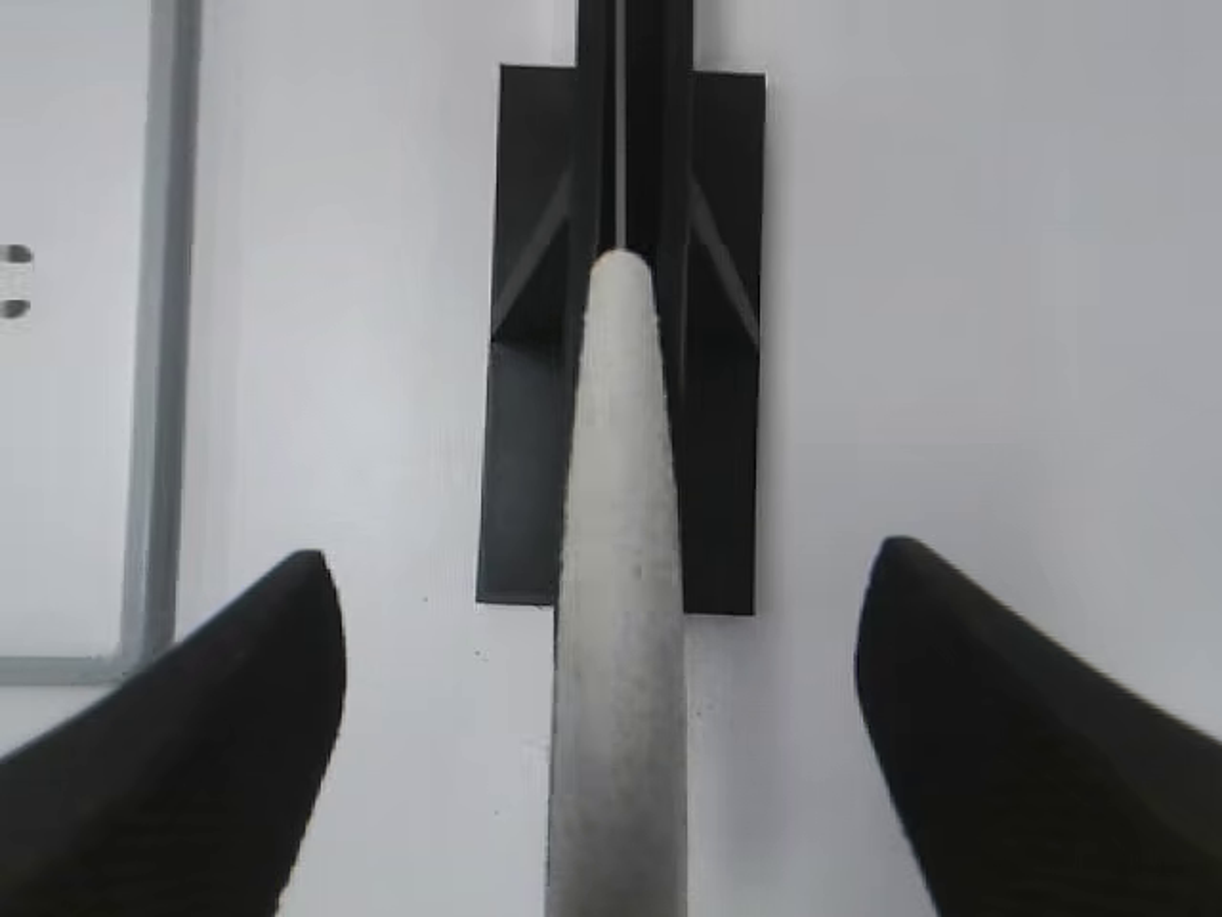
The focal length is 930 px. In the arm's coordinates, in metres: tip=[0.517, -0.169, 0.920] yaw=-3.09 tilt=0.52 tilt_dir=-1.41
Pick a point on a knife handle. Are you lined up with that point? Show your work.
Knife handle: at (615, 612)
Where the gripper would land: (608, 612)
Gap right in the picture ≈ 0.001 m
Gap up in the picture ≈ 0.000 m
Picture right, in the arm's axes = (cos(yaw), sin(yaw)) = (cos(-3.09), sin(-3.09)) = (-0.999, -0.052)
Picture up, in the arm's axes = (-sin(yaw), cos(yaw)) = (0.052, -0.999)
Move = gap right · picture right + gap up · picture up = 0.001 · (-0.999, -0.052) + 0.000 · (0.052, -0.999) = (-0.001, 0.000) m
Goal = tip + move = (0.517, -0.169) + (-0.001, 0.000) = (0.516, -0.169) m
Length of the move = √((-0.001)² + 0.000²) = 0.001 m
Lined up (within 0.02 m)? 0.001 < 0.02, so yes
